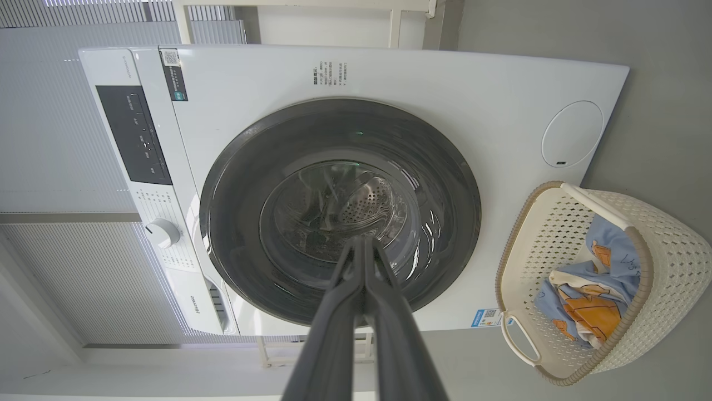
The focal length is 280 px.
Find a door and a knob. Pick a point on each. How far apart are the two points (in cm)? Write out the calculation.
Door: pixel (233, 184), depth ~ 41.0 cm
Knob: pixel (162, 233), depth ~ 47.0 cm
Offset across the image ~ 17.0 cm
Depth offset = 47.0 - 41.0 = 6.0 cm
Distance = sqrt(offset across the image**2 + depth offset**2) = sqrt(17.0**2 + 6.0**2) = 18.0 cm
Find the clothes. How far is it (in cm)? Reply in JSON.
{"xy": [612, 239], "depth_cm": 39.3}
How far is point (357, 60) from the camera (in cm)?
36.3
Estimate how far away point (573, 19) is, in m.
0.522
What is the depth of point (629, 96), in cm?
41.6
